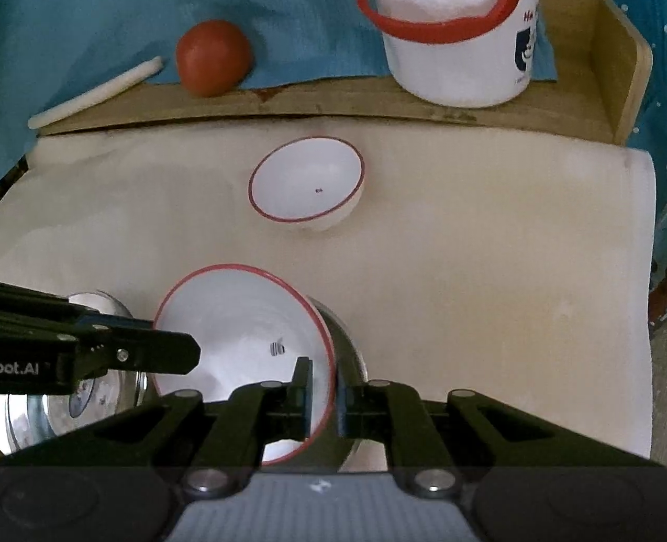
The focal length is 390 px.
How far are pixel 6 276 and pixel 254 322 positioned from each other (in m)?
0.403

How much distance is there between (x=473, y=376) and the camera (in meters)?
0.210

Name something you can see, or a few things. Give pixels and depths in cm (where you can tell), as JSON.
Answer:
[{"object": "white stick", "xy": [98, 92], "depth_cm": 36.3}, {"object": "steel plate", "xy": [102, 380]}, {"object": "wooden shelf", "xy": [369, 103], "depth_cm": 26.5}, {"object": "red ball", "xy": [212, 56], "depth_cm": 27.5}, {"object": "steel bowl", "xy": [343, 344]}]

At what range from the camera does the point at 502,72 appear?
20.2cm

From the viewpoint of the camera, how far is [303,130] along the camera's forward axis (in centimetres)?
33.9

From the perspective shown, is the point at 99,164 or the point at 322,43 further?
the point at 99,164

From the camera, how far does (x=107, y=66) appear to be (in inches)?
14.40

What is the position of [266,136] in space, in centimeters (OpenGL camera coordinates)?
(-6.3, 12.7, -34.8)

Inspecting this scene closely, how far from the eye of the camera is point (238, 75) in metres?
0.299

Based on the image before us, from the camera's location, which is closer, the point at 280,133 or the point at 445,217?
the point at 445,217

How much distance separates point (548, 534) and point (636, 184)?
22.2 centimetres

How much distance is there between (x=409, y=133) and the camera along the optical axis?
28.0 centimetres

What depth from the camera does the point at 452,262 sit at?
0.251 metres

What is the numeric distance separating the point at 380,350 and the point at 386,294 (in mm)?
38

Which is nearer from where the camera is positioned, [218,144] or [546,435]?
[546,435]

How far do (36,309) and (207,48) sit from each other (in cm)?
24.2

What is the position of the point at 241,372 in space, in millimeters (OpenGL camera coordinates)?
(-40, -44, -161)

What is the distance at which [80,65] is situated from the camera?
35.5 cm
